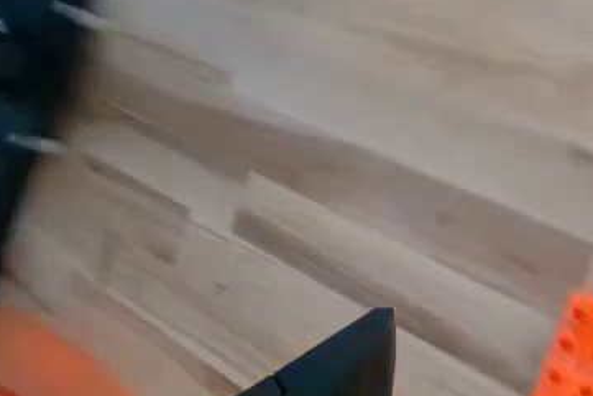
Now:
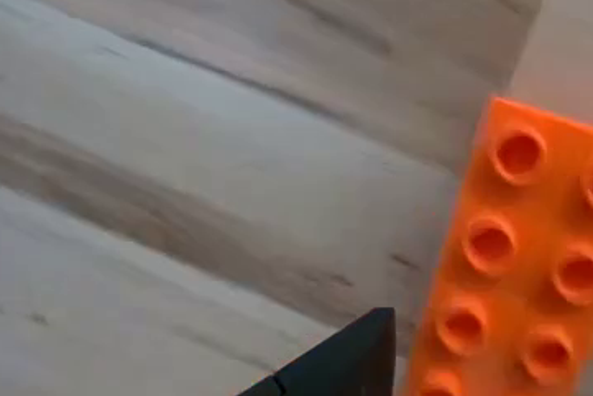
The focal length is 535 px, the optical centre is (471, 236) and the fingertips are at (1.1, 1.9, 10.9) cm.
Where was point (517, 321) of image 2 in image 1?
[575, 376]
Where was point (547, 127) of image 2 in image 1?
[590, 305]
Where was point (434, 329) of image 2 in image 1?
[543, 377]
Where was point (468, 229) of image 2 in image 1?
[558, 338]
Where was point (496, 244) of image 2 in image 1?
[569, 346]
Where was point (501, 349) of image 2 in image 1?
[568, 387]
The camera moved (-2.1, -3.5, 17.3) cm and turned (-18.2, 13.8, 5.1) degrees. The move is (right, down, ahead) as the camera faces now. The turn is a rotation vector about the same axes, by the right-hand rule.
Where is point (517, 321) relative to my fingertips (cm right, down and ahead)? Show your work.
Same point in image 1: (575, 376)
Lens distortion: small
Corrected for the turn = (575, 376) rotated by (18.2, -13.8, -5.1) degrees = (447, 198)
Disparity in y = 198 − 321 = -123 px
Pixels from centre = 198 − 236 = -38 px
Depth = (focal length × move down − pixels from centre × move ahead) / disparity = (535 × (-3.5) − (-38) × 17.3) / (-123) = (-1872.5 − (-657.4)) / (-123) = -1215.1 / (-123) = 9.9 cm
Right of the camera = (x − centre x) × depth / focal length = (517 − 471) × 9.9 / 535 = 0.9 cm
Down from the camera = (y − centre y) × depth / focal length = (321 − 236) × 9.9 / 535 = 1.6 cm
Offset = (right, down, depth) − fingertips = (0.9, 1.6, 9.9) − (1.1, 1.9, 10.9) = (-0.2, -0.3, -1.0) cm
Between the fingers? yes
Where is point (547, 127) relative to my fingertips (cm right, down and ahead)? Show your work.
Same point in image 1: (590, 305)
Lens distortion: small
Corrected for the turn = (590, 305) rotated by (18.2, -13.8, -5.1) degrees = (457, 128)
Disparity in x = 457 − 547 = -90 px
Pixels from centre = 457 − 471 = -14 px
Depth = (focal length × move right − pixels from centre × move ahead) / disparity = (535 × (-2.1) − (-14) × 17.3) / (-90) = (-1123.5 − (-242.2)) / (-90) = -881.3 / (-90) = 9.8 cm
Right of the camera = (x − centre x) × depth / focal length = (547 − 471) × 9.8 / 535 = 1.4 cm
Down from the camera = (y − centre y) × depth / focal length = (127 − 236) × 9.8 / 535 = -2.0 cm
Offset = (right, down, depth) − fingertips = (1.4, -2.0, 9.8) − (1.1, 1.9, 10.9) = (0.3, -3.9, -1.1) cm
Between the fingers? no
